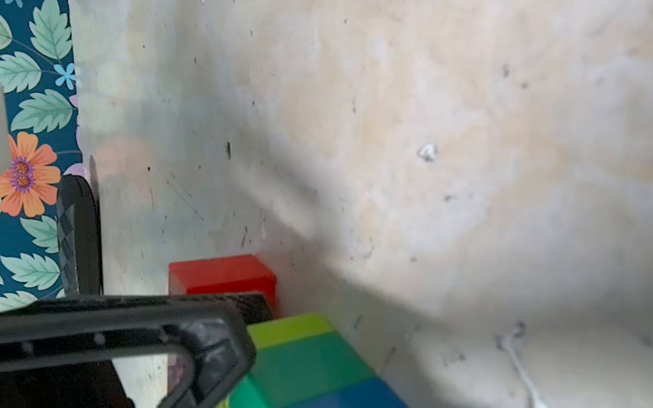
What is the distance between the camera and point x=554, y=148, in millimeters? The depth is 71 millimeters.
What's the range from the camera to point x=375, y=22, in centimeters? The depth is 10.1 centimeters.
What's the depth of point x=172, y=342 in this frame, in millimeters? Roughly 105 millimeters.
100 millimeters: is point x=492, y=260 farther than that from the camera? No
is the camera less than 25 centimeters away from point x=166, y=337 Yes
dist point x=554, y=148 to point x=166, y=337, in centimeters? Approximately 9.0 centimeters.
